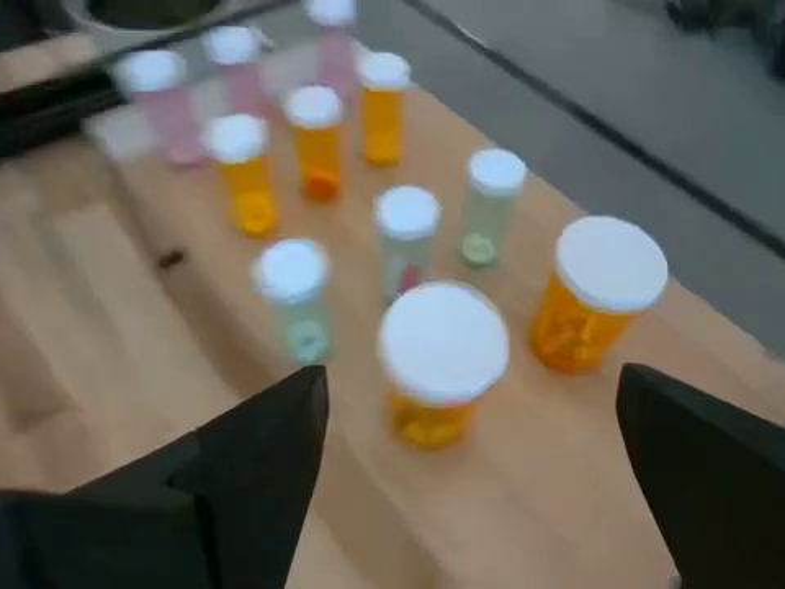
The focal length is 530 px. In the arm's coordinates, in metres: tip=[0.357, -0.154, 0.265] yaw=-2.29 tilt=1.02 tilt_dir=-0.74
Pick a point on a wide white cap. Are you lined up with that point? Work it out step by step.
Wide white cap: pixel (290, 272)
Spot straight below the gripper: (441, 539)
Gap right in the image: about -0.061 m
Gap up in the image: about 0.079 m
Image right, in the arm's axes = (cos(yaw), sin(yaw)) = (cos(-2.29), sin(-2.29)) = (-0.659, -0.752)
Image up, in the arm's axes = (-sin(yaw), cos(yaw)) = (0.752, -0.659)
Move = gap right * image right + gap up * image up = -0.061 * (-0.659, -0.752) + 0.079 * (0.752, -0.659) = (0.100, -0.006) m
Goal = tip + move = (0.357, -0.154) + (0.100, -0.006) = (0.457, -0.160) m
Length of the move = sqrt(0.100^2 + (-0.006)^2) = 0.100 m
Lined up (within 0.02 m)? 0.100 >= 0.02, so no
